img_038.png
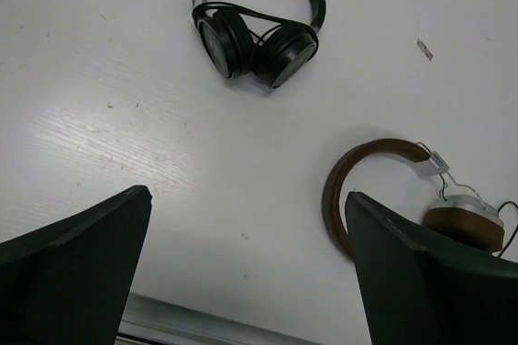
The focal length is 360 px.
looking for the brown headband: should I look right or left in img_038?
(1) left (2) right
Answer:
(2) right
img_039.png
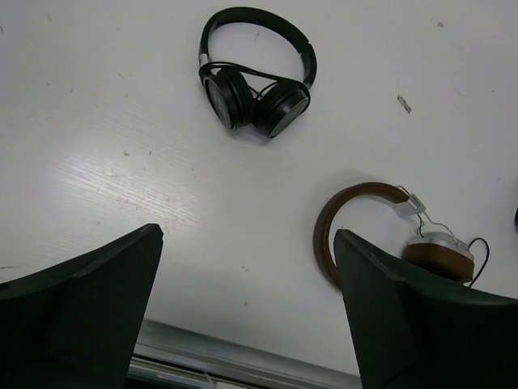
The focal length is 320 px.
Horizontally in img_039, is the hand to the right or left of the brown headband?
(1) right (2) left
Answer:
(2) left
